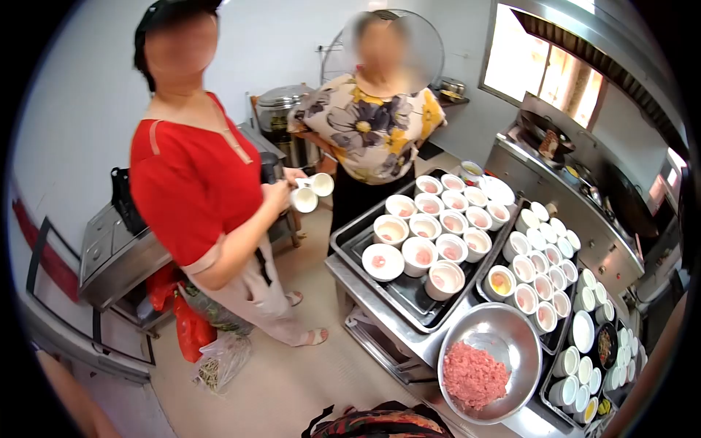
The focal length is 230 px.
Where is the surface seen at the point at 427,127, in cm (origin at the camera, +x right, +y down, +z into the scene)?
(29.1, -35.5, 79.8)

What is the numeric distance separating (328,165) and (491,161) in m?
1.251

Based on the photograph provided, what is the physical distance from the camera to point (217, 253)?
1.140 feet

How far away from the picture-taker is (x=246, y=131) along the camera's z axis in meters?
1.329

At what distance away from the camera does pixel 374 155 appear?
2.525 ft

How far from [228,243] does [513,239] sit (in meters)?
0.799

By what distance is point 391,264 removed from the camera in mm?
594

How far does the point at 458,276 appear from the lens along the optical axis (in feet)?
1.716

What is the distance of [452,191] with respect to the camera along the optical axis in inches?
29.61

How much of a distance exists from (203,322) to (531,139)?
2.562 metres

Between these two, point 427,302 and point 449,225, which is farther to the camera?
point 449,225

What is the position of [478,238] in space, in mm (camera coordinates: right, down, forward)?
(393, 64, 624)

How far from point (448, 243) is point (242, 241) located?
1.809ft

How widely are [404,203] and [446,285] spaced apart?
306 mm

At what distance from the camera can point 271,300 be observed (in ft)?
2.127

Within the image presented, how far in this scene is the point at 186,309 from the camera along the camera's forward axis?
949 mm

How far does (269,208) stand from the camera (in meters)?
0.493

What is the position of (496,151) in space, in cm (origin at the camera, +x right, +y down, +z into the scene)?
(107.3, -49.5, 138.8)

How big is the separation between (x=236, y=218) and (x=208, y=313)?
36.42 inches

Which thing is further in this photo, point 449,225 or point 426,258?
point 449,225
